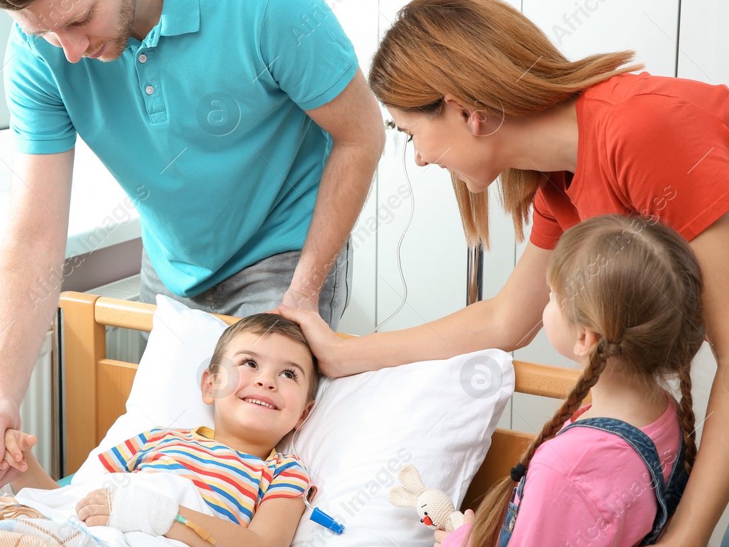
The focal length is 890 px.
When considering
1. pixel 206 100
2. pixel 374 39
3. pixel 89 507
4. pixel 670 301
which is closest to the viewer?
pixel 670 301

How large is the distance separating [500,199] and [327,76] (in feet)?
1.13

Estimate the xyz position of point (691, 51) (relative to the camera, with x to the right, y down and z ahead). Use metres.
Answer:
(0.72, -0.49, 1.96)

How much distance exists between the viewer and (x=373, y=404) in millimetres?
1432

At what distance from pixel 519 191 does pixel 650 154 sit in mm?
346

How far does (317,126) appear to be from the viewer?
163cm

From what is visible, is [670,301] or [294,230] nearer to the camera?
[670,301]

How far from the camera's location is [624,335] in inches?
38.7

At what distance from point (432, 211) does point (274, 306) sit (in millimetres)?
791

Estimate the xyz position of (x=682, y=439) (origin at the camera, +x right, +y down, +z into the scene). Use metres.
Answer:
(0.37, 0.20, 1.07)

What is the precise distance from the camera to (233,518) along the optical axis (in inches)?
51.4

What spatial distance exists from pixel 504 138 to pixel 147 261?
999 millimetres

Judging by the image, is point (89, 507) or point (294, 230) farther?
point (294, 230)

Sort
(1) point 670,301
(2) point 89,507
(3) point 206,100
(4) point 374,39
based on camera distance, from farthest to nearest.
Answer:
1. (4) point 374,39
2. (3) point 206,100
3. (2) point 89,507
4. (1) point 670,301

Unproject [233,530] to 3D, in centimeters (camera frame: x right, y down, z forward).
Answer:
(-18, 36, 127)

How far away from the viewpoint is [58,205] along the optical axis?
1529 millimetres

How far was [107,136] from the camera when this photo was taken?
1.50 meters

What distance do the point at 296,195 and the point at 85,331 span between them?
0.55 meters

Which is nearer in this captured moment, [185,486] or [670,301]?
[670,301]

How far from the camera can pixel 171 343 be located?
5.26 ft

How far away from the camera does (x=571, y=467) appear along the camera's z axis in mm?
982

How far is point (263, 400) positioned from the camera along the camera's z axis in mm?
1428

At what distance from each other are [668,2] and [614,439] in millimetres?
1316
